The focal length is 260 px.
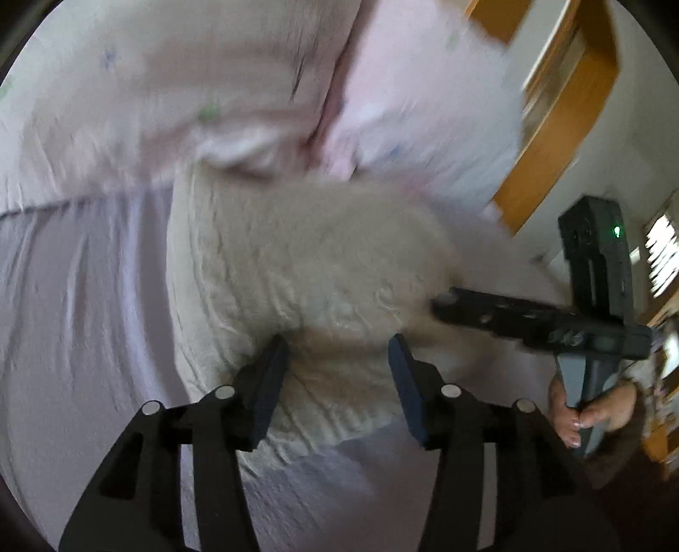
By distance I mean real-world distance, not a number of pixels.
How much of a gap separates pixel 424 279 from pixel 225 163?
0.203 meters

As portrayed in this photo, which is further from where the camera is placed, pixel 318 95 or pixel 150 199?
pixel 318 95

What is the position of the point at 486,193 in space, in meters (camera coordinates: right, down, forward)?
(0.301, -0.170, 0.450)

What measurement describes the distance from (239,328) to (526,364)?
0.979ft

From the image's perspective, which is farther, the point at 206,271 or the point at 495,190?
the point at 495,190

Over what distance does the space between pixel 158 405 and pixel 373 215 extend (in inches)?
6.80

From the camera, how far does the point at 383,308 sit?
137 mm

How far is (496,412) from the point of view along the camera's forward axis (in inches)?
2.55

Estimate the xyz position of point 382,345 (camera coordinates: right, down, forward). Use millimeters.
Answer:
(23, 34, 128)

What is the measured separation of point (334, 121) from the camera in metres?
0.295

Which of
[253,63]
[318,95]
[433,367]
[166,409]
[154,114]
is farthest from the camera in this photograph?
[318,95]

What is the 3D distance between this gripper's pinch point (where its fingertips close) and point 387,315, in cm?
3.1

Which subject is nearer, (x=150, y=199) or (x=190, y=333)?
(x=190, y=333)

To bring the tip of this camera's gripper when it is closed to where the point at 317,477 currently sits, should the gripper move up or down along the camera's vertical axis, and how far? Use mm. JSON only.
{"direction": "down", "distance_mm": 70}

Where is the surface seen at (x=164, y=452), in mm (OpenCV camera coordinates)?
(-49, 49, 49)

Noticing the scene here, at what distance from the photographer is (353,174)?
33.0cm

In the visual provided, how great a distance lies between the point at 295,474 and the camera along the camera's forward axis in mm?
107

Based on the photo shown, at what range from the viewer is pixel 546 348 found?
0.102 metres

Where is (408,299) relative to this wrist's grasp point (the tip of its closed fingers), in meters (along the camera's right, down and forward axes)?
(0.042, -0.022, 0.018)

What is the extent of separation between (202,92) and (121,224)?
0.130 m

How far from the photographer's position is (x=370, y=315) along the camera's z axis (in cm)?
13.1

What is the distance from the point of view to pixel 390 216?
196 millimetres

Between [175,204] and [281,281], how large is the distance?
0.088 m

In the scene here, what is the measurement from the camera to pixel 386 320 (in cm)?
13.4

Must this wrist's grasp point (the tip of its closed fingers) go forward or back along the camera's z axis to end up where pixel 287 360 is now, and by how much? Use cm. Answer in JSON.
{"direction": "back", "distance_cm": 2.3}

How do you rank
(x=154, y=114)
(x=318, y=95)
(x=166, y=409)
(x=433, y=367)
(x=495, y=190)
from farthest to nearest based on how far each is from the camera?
(x=495, y=190), (x=318, y=95), (x=154, y=114), (x=433, y=367), (x=166, y=409)

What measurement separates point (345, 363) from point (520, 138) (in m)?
0.513
